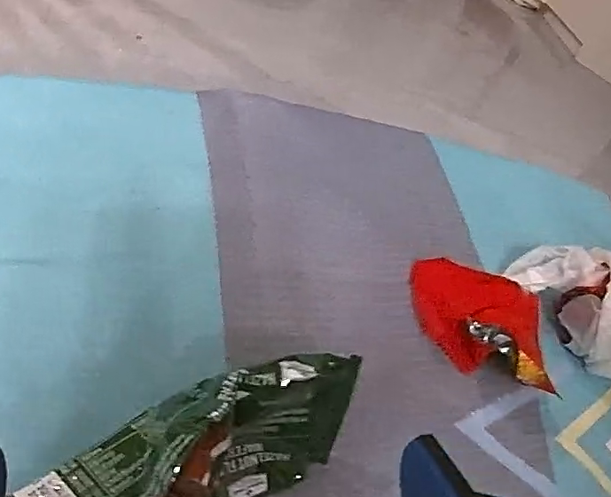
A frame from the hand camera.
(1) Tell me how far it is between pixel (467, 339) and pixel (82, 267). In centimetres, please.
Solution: Pixel (467, 339) and pixel (82, 267) are 17.7 cm apart.
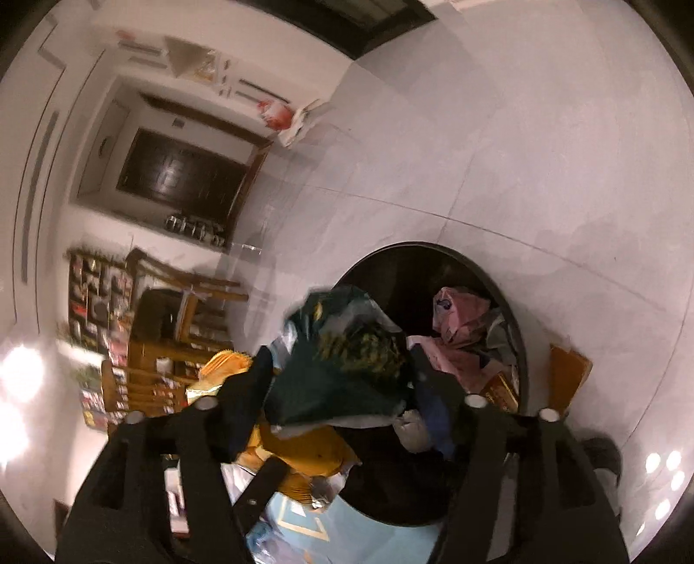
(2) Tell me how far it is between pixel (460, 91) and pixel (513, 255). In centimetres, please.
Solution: Pixel (460, 91) and pixel (513, 255) are 60.5 cm apart.
